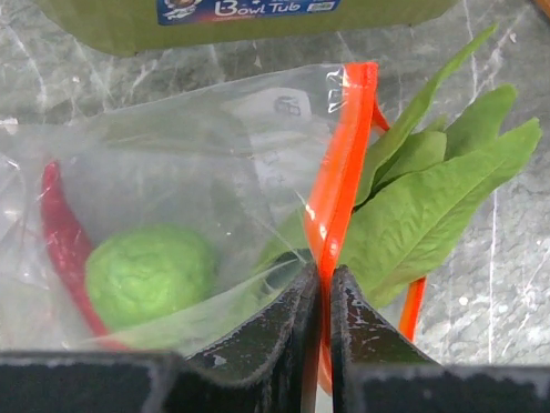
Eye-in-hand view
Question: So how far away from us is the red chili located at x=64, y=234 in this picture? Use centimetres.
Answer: 30.7 cm.

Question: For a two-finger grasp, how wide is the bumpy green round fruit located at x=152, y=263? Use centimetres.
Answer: 7.5 cm.

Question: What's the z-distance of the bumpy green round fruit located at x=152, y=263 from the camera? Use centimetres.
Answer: 27.2 cm.

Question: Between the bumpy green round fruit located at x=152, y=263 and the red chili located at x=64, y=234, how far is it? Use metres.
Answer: 0.081 m.

